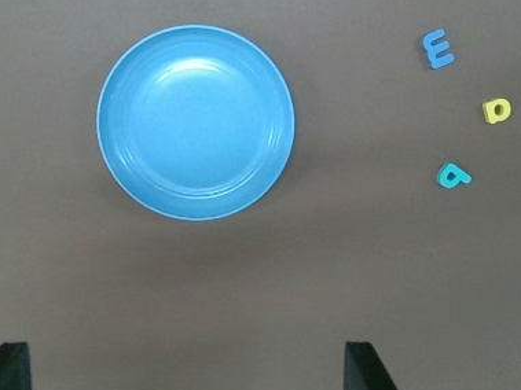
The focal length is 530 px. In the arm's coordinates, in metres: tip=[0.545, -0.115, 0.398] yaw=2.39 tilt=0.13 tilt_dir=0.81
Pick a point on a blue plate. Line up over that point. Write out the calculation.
Blue plate: pixel (195, 116)
Going straight down, the gripper lands at: (213, 131)
Offset right in the picture ≈ -0.017 m
Offset up in the picture ≈ 0.017 m
Picture right, in the arm's axes = (cos(yaw), sin(yaw)) = (cos(2.39), sin(2.39)) = (-0.731, 0.683)
Picture up, in the arm's axes = (-sin(yaw), cos(yaw)) = (-0.683, -0.731)
Move = offset right × picture right + offset up × picture up = -0.017 × (-0.731, 0.683) + 0.017 × (-0.683, -0.731) = (0.001, -0.024) m
Goal = tip + move = (0.545, -0.115) + (0.001, -0.024) = (0.546, -0.139) m
Distance to move = √(0.001² + (-0.024)²) = 0.024 m
Lined up to begin with (within 0.02 m)? 0.024 ≥ 0.02, so no
